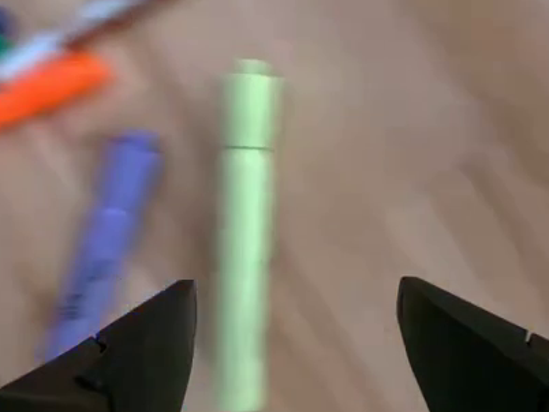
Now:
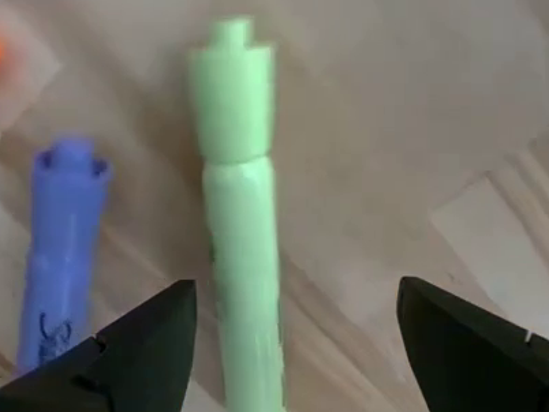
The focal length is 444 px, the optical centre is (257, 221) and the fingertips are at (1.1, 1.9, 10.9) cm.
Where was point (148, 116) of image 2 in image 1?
[193, 125]
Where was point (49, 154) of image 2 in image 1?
[124, 140]
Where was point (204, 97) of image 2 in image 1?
[227, 104]
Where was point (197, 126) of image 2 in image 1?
[221, 126]
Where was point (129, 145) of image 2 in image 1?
[177, 144]
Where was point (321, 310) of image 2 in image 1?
[299, 286]
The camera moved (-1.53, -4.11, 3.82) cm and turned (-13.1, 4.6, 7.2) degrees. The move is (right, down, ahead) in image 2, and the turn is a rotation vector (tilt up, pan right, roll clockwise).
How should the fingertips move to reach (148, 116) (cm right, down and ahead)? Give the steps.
Match in image 1: (193, 125)
Lens distortion: small
Without the rotation = (193, 125) rotated by (13.1, -4.6, -7.2) degrees = (130, 21)
Shift in y = 21 − 116 = -95 px
Pixels from centre = 21 − 221 = -200 px
Depth = (focal length × move down − pixels from centre × move ahead) ÷ shift = (444 × (-4.11) − (-200) × 3.82) ÷ (-95) = (-1824.84 − (-764)) ÷ (-95) = -1060.84 ÷ (-95) = 11.2 cm
Right of the camera = (x − centre x) × depth ÷ focal length = (148 − 257) × 11.2 ÷ 444 = -2.7 cm
Down from the camera = (y − centre y) × depth ÷ focal length = (116 − 221) × 11.2 ÷ 444 = -2.6 cm
Offset = (right, down, depth) − fingertips = (-2.7, -2.6, 11.2) − (1.1, 1.9, 10.9) = (-3.8, -4.5, 0.3) cm
Would the fingertips close on that exact spot? no
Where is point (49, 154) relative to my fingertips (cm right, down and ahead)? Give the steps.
Match in image 1: (124, 140)
Lens distortion: small
Without the rotation = (124, 140) rotated by (13.1, -4.6, -7.2) degrees = (56, 47)
Shift in y = 47 − 154 = -107 px
Pixels from centre = 47 − 221 = -174 px
Depth = (focal length × move down − pixels from centre × move ahead) ÷ shift = (444 × (-4.11) − (-174) × 3.82) ÷ (-107) = (-1824.84 − (-664.68)) ÷ (-107) = -1160.16 ÷ (-107) = 10.8 cm
Right of the camera = (x − centre x) × depth ÷ focal length = (49 − 257) × 10.8 ÷ 444 = -5.1 cm
Down from the camera = (y − centre y) × depth ÷ focal length = (154 − 221) × 10.8 ÷ 444 = -1.6 cm
Offset = (right, down, depth) − fingertips = (-5.1, -1.6, 10.8) − (1.1, 1.9, 10.9) = (-6.2, -3.5, -0.1) cm
Would the fingertips close on that exact spot? no
